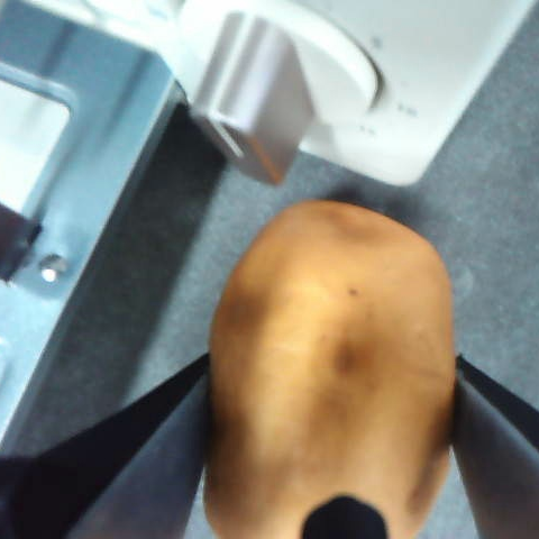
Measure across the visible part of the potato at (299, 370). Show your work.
Physical span ≈ 5.4 cm
Edges: (210, 368), (454, 375)
Apparent span = √((454 - 210)² + (375 - 368)²) = 244 px
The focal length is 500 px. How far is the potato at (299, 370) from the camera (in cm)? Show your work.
Depth = focal length × physical span / apparent span = 500 × 5.4 / 244 = 11.1 cm
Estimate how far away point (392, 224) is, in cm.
12.2
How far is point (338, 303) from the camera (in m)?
0.103
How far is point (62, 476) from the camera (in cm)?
6.5
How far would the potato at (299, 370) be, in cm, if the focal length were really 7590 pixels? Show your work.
Depth = focal length × physical span / apparent span = 7590 × 5.4 / 244 = 168.0 cm
